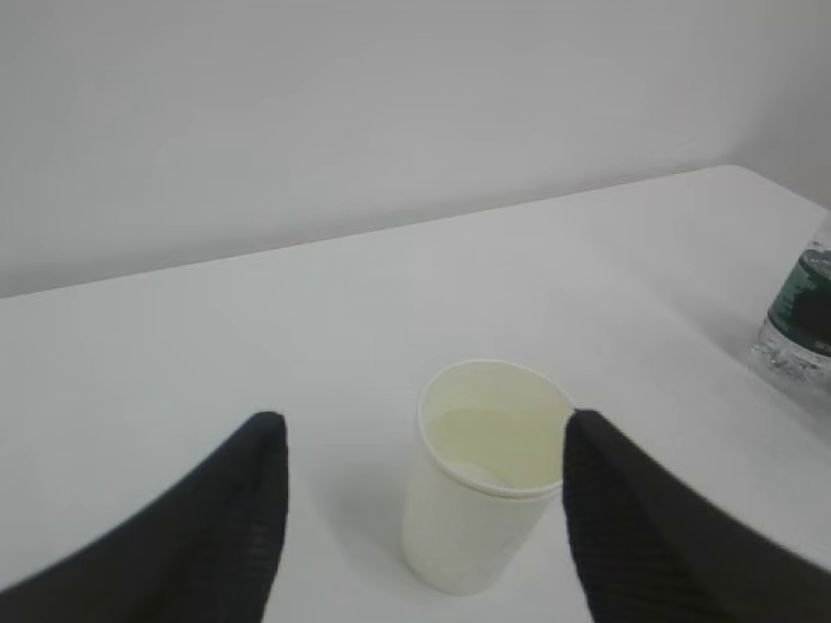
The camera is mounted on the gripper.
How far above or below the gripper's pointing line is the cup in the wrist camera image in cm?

8.2 cm down

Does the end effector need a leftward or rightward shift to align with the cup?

right

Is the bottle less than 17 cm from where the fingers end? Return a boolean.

false

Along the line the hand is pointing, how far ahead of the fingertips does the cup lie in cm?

~9.6 cm

